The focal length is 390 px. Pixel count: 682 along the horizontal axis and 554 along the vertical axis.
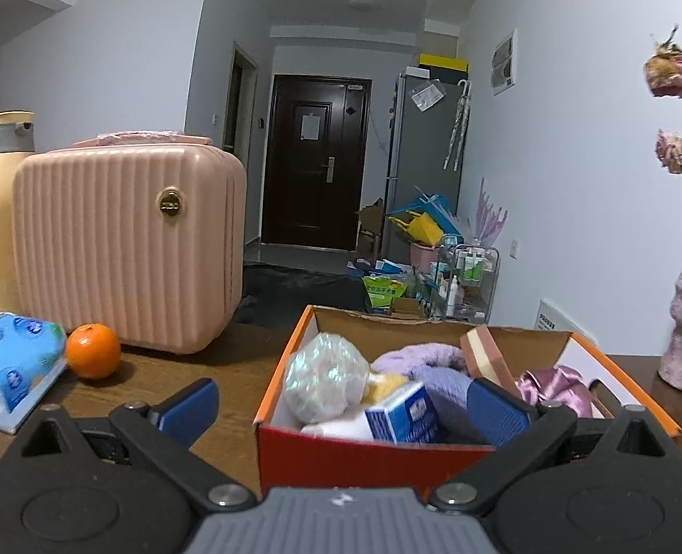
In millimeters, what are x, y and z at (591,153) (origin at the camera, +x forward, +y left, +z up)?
(1065, -839, 421)

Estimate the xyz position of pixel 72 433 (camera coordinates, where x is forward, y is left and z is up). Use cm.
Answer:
(7.0, 6.4, -3.6)

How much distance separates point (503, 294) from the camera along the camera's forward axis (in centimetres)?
180.9

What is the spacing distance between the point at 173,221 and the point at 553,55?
1.675m

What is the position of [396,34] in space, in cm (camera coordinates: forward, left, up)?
(381.2, -62.4, 278.0)

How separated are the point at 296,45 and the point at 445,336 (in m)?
4.713

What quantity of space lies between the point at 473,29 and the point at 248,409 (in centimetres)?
320.4

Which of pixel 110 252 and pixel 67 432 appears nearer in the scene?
pixel 67 432

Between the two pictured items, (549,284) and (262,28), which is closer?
(549,284)

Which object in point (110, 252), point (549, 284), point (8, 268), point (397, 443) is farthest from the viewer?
point (549, 284)

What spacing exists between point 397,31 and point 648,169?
3.920 metres

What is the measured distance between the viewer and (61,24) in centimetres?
209.8

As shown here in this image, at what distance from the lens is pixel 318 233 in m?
4.815

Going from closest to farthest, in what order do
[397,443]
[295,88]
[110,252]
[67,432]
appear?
1. [67,432]
2. [397,443]
3. [110,252]
4. [295,88]

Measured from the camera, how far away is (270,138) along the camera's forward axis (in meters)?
4.499

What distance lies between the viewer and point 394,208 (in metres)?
2.905

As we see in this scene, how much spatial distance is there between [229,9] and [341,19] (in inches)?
59.67

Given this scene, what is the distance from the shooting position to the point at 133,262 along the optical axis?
0.373 metres

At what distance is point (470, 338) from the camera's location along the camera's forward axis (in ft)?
1.229

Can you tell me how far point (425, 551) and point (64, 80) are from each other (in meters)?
3.509

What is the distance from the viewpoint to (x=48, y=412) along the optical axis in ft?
0.248

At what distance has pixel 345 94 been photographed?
170.25 inches

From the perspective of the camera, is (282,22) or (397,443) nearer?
(397,443)
